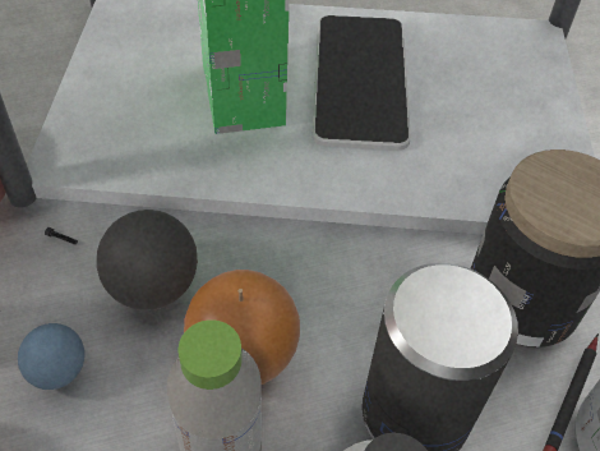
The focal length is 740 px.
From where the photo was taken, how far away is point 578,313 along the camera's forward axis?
0.47 m

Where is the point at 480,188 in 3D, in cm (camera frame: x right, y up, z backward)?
(13.6, 2.8, -56.5)

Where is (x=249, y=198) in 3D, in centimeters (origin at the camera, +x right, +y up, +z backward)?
(-3.8, 2.0, -55.1)

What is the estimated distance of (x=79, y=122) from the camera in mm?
592

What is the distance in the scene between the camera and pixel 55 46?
670 millimetres

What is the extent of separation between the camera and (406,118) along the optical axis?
1.954 feet

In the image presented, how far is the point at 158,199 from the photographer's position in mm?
554

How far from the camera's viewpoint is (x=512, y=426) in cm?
47.1

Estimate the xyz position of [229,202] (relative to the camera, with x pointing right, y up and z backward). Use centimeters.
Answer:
(-5.3, 1.7, -55.0)

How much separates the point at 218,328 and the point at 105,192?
23.0cm

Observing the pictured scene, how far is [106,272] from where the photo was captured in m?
0.47

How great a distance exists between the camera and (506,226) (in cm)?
43.9

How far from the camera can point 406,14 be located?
2.265 feet
